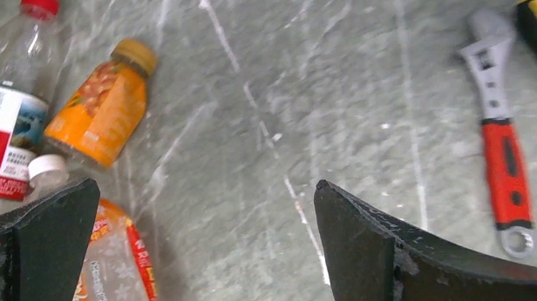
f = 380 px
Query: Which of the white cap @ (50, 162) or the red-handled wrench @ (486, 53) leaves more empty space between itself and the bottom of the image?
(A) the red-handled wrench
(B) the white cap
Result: A
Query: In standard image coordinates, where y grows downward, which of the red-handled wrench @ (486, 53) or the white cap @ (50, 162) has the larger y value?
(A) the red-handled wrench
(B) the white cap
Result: B
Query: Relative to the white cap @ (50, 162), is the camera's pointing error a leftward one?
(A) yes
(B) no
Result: B
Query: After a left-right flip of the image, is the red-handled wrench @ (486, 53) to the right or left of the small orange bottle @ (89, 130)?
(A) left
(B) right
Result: A
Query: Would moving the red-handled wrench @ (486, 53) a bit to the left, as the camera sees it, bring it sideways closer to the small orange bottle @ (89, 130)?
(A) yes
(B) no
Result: A
